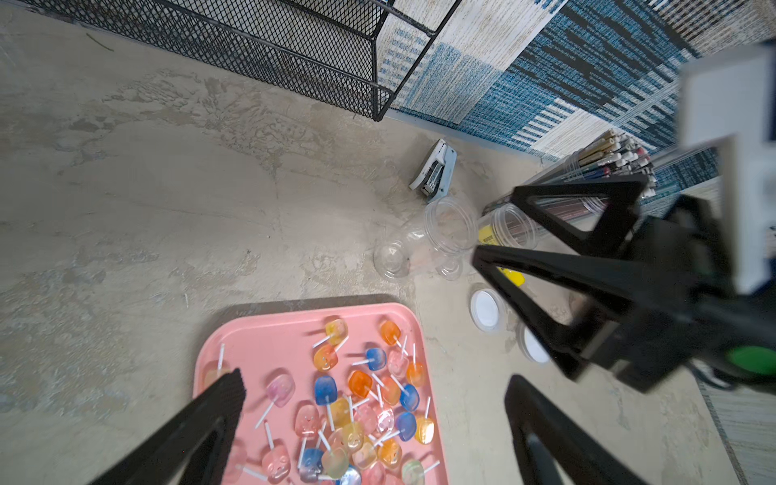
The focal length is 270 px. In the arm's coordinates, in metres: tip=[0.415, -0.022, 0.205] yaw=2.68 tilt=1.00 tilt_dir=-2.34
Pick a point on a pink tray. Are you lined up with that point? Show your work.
Pink tray: at (268, 342)
Going straight down, the gripper lands at: (290, 384)
Gap right in the picture ≈ -0.023 m
Gap up in the picture ≈ 0.031 m
Picture right, in the arm's axes = (cos(yaw), sin(yaw)) = (cos(2.68), sin(2.68)) = (-0.895, 0.445)
Picture up, in the arm's axes = (-sin(yaw), cos(yaw)) = (-0.445, -0.895)
Move = gap right × picture right + gap up × picture up = -0.023 × (-0.895, 0.445) + 0.031 × (-0.445, -0.895) = (0.007, -0.038) m
Goal = tip + move = (0.415, -0.022) + (0.007, -0.038) = (0.422, -0.060) m
Length of the move = √(0.007² + (-0.038)²) = 0.039 m
Lined up (within 0.02 m)? 0.039 ≥ 0.02, so no
